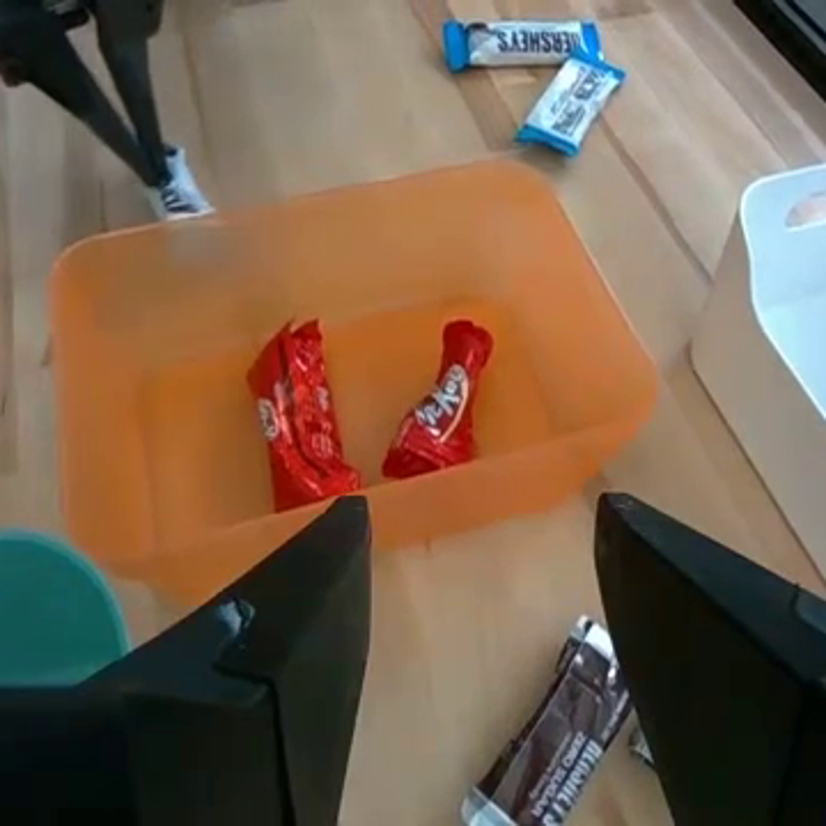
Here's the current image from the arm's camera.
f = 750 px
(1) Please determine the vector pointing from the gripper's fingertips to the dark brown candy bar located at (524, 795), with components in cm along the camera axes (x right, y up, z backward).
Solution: (1.7, -9.8, -11.3)
